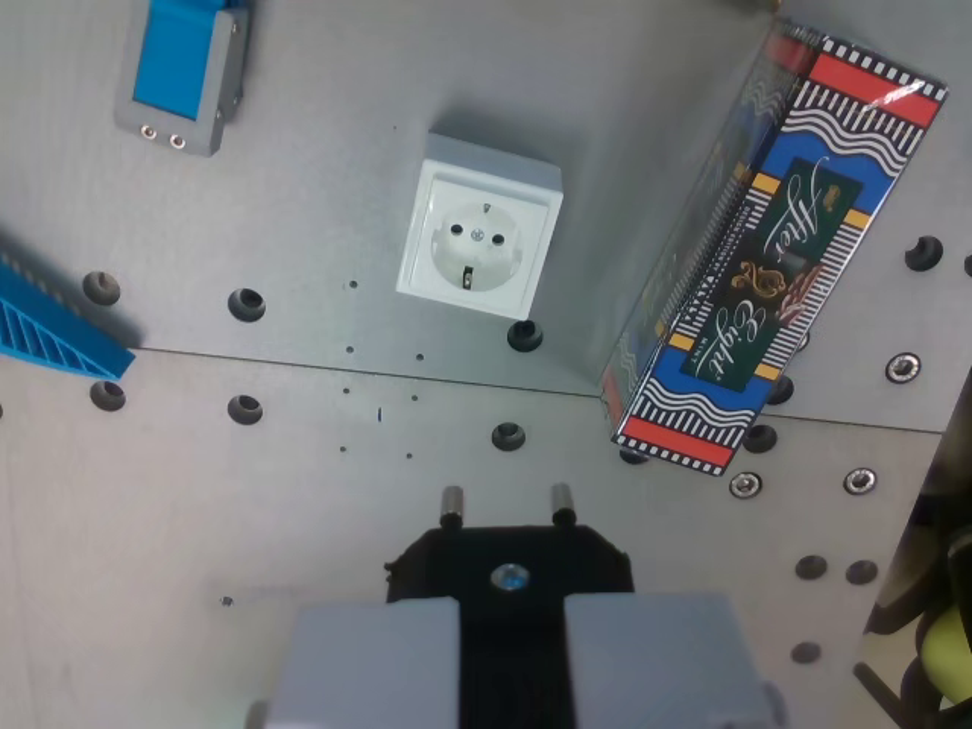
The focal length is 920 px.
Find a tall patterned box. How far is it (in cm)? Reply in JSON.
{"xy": [828, 122], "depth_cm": 36.2}
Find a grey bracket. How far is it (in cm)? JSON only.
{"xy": [198, 135], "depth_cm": 38.1}
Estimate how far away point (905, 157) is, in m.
0.370
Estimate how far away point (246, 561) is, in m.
0.526
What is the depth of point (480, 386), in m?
0.478
